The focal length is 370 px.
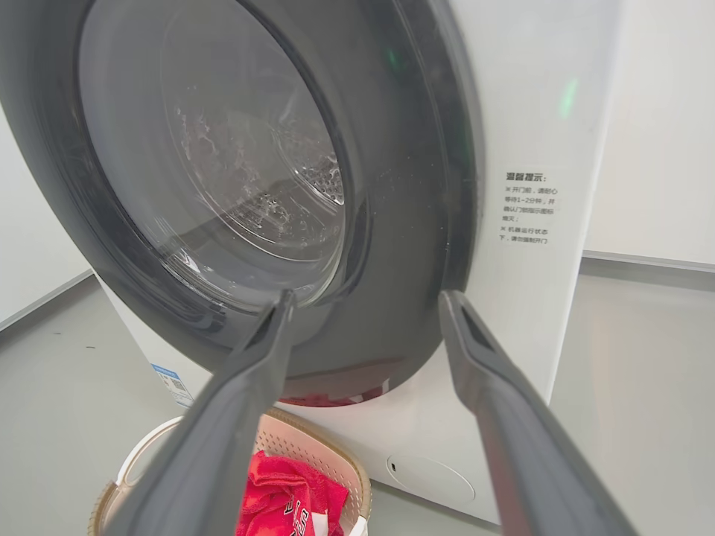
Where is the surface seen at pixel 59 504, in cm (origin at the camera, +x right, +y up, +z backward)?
(-46.8, -37.0, -52.8)

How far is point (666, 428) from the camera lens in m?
0.500

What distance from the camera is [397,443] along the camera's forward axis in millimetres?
395

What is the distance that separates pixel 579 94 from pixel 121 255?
1.386ft

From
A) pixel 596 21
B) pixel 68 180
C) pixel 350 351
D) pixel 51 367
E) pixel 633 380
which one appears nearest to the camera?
pixel 596 21

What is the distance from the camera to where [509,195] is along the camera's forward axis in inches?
8.55

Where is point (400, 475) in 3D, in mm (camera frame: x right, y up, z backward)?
(52, -252, -431)

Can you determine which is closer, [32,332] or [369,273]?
[369,273]

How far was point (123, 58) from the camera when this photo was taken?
0.309 metres

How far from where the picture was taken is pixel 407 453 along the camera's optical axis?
39.8 cm

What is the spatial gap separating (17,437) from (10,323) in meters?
0.426

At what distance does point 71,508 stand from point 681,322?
42.89 inches

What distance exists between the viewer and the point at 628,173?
688 millimetres

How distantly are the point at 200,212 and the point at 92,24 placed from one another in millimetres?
172

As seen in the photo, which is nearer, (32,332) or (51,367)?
(51,367)

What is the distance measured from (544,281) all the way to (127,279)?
1.331 feet

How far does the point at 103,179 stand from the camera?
0.375 meters

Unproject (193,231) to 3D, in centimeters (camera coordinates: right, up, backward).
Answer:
(-17.9, 4.0, -40.0)

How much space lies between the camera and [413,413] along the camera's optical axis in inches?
13.94

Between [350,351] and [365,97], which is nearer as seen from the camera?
[365,97]

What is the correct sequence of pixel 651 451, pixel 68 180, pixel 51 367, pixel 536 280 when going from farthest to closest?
pixel 51 367 > pixel 651 451 > pixel 68 180 > pixel 536 280

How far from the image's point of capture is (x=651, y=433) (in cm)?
49.7

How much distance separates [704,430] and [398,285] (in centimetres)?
56.8
